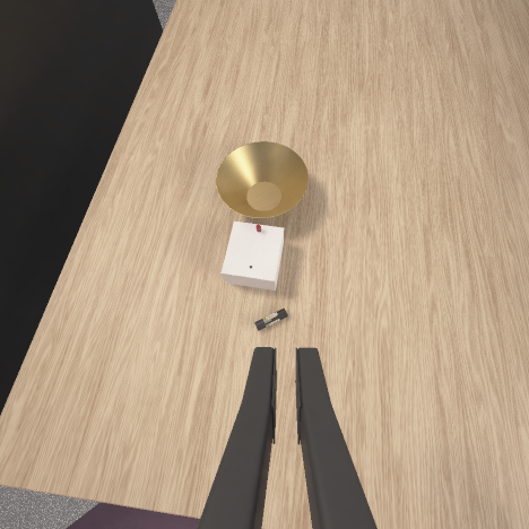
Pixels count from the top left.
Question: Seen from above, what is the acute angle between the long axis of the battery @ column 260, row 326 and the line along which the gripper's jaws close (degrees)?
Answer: 26

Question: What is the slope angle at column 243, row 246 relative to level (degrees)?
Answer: 0

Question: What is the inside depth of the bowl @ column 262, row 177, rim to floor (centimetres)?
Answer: 5.3

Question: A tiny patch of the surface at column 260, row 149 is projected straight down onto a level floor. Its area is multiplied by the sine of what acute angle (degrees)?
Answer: 38

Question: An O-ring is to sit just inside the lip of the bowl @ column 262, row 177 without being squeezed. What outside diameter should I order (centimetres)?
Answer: 15.1

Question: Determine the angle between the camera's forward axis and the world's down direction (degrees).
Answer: 20

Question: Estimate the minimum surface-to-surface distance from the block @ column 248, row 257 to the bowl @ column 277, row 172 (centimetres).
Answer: 0.9

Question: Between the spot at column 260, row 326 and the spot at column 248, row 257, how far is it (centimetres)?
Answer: 10.4

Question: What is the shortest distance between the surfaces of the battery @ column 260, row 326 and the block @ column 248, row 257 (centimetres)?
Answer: 3.2

